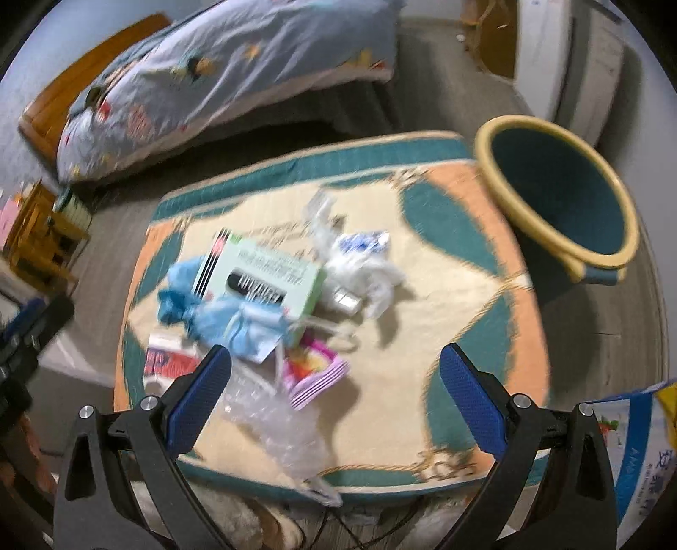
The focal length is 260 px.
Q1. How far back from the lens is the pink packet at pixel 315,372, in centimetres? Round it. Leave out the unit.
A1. 18

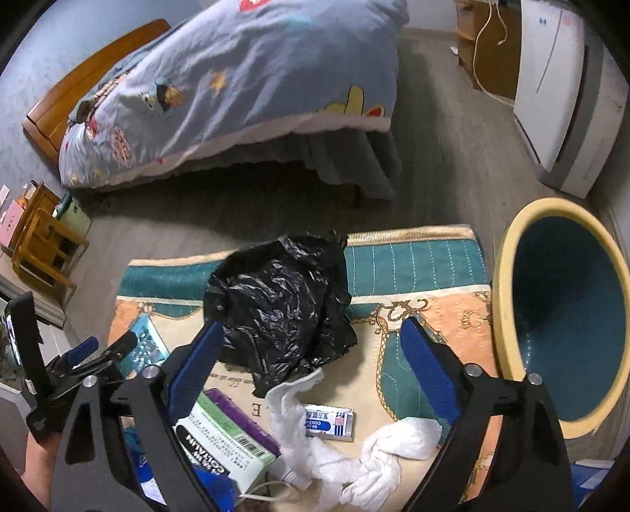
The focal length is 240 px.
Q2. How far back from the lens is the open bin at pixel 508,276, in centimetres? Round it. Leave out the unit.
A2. 15

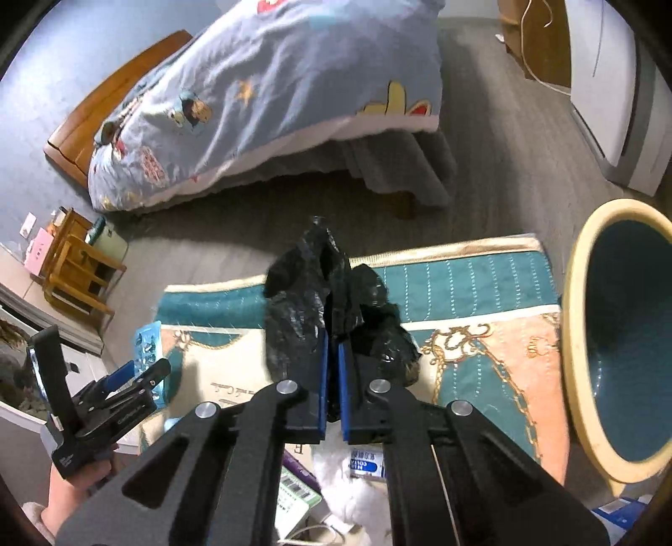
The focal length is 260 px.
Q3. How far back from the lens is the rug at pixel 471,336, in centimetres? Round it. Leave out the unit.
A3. 17

